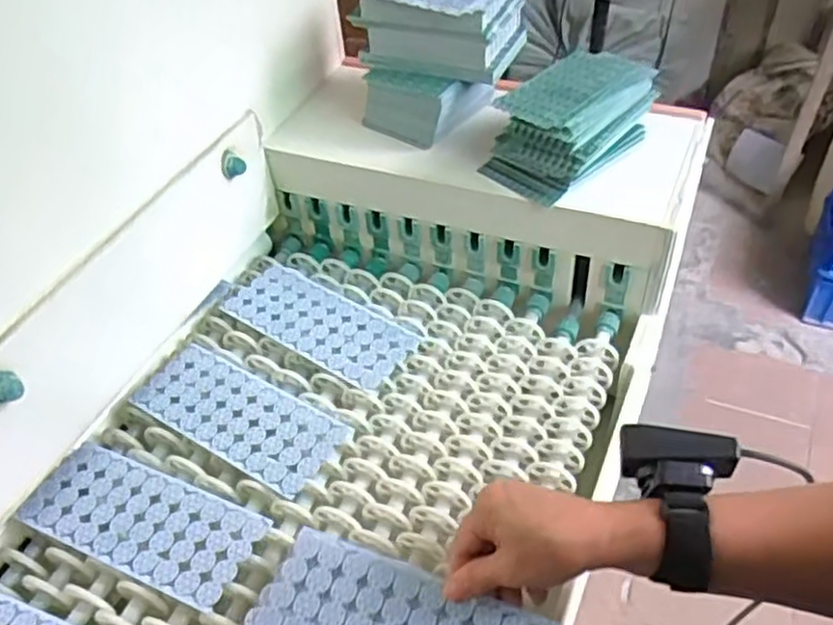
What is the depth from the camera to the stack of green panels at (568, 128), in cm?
67.6
